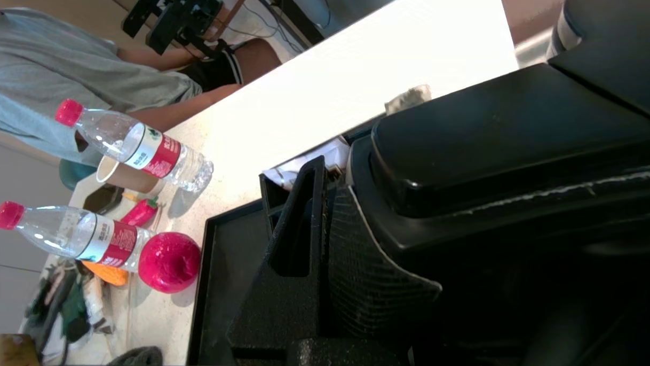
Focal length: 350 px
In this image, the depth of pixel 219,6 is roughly 102 cm.
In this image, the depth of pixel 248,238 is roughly 44 cm.
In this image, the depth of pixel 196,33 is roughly 102 cm.
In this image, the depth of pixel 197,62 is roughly 118 cm.
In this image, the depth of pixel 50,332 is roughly 66 cm.
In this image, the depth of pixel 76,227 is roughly 45 cm.
